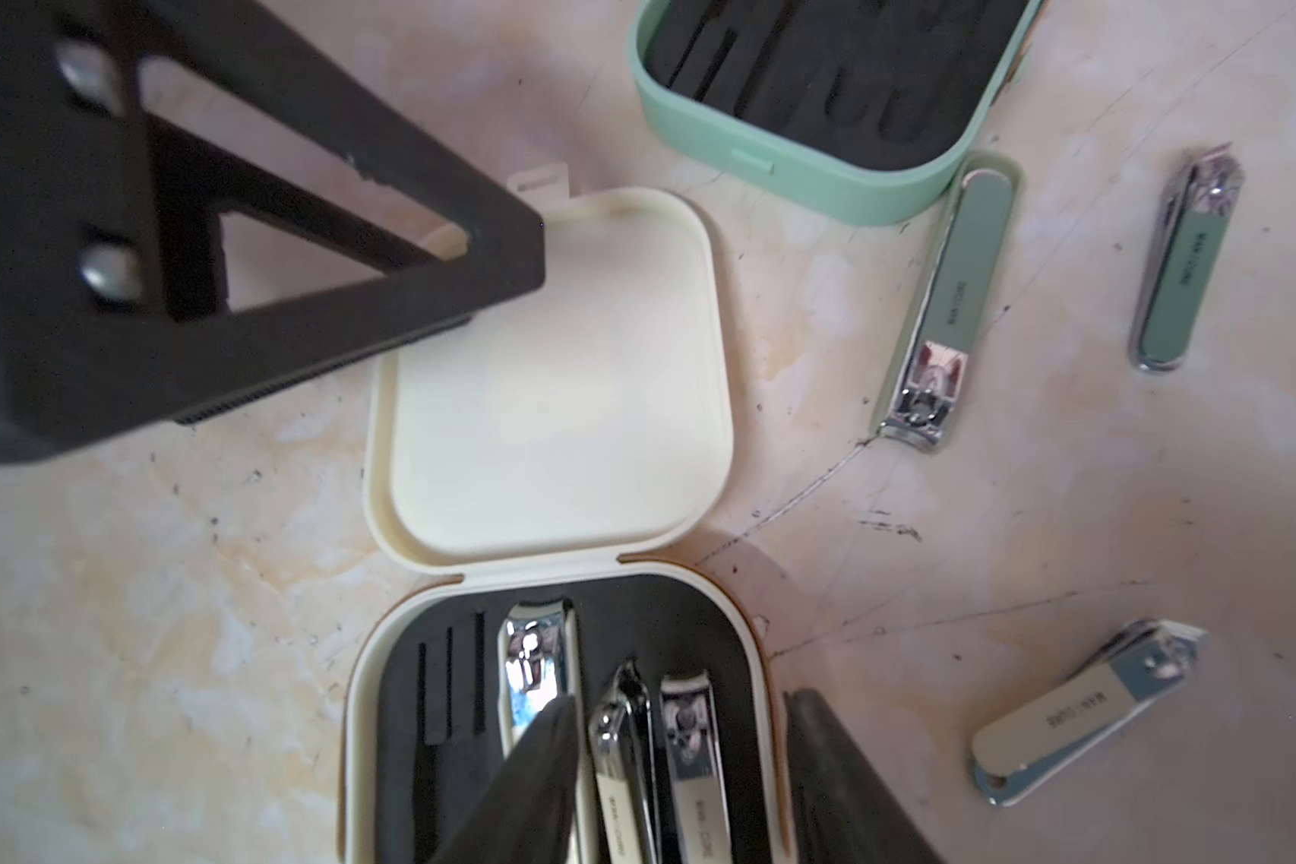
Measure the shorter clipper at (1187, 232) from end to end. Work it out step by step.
Actual size ~ 6.6 cm
Opposite edges: (1142, 368), (1216, 146)
Size in the image = sqrt((1216 - 1142)**2 + (368 - 146)**2) = 234 px
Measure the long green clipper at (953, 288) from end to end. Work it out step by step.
Actual size ~ 8.7 cm
Opposite edges: (905, 442), (996, 155)
Size in the image = sqrt((996 - 905)**2 + (442 - 155)**2) = 301 px
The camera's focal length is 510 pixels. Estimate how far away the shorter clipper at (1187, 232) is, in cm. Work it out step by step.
Distance = focal length * actual size / size in the image = 510 * 6.6 / 234 = 14.4 cm
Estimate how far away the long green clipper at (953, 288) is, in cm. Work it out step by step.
Distance = focal length * actual size / size in the image = 510 * 8.7 / 301 = 14.7 cm
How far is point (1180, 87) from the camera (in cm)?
15.3
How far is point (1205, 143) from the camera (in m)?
0.149
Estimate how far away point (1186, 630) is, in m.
0.125
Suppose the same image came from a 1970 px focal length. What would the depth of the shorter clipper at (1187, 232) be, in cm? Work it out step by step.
Distance = focal length * actual size / size in the image = 1970 * 6.6 / 234 = 55.6 cm
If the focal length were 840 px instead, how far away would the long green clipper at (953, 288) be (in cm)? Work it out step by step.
Distance = focal length * actual size / size in the image = 840 * 8.7 / 301 = 24.3 cm
